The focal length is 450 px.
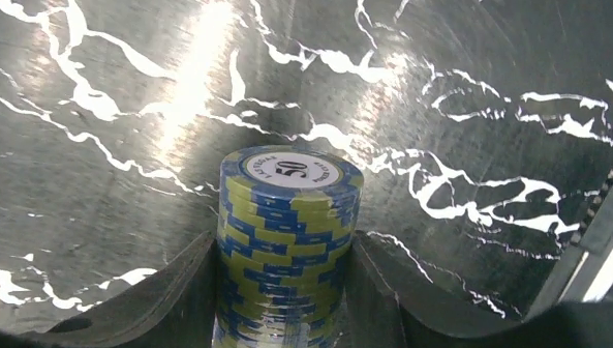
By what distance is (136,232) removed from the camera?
0.707 feet

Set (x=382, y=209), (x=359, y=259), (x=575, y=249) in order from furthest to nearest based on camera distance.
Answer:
(x=575, y=249) → (x=382, y=209) → (x=359, y=259)

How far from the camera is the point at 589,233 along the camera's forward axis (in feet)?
0.803

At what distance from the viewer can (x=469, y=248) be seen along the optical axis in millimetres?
232

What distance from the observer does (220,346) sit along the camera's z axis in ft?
0.455

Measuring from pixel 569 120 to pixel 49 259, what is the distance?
10.36 inches

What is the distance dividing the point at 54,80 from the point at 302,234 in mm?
150

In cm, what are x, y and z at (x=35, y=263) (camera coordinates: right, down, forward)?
(-13.4, 4.4, 21.5)

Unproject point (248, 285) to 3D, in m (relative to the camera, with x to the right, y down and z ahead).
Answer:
(-0.016, 0.031, 0.124)

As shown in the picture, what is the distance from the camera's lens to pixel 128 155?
0.680ft

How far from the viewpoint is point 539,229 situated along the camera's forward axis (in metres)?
0.232

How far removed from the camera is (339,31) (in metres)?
0.203

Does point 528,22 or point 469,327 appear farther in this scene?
point 528,22

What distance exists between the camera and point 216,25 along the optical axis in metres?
0.198

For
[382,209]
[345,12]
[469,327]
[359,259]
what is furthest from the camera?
[382,209]

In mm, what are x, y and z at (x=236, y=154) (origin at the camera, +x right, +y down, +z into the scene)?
(-22, -6, 141)

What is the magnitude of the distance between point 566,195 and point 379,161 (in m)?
0.098

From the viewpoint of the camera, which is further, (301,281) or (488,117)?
(488,117)

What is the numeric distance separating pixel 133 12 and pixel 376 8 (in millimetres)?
107

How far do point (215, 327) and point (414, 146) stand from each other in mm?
127

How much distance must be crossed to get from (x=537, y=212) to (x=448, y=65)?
0.089 m

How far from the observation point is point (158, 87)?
0.201m

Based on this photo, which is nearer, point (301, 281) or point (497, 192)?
point (301, 281)
